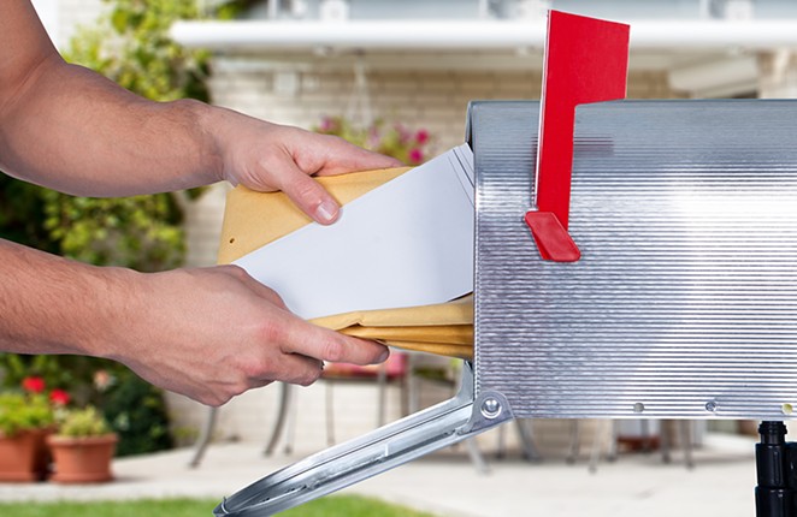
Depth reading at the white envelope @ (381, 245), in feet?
about 4.2 ft
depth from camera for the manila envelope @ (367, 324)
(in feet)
about 4.2 ft
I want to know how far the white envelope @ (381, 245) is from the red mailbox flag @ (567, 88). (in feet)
about 0.6 ft
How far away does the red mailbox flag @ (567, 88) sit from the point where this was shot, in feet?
about 4.0 ft
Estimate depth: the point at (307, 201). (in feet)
about 4.3 ft
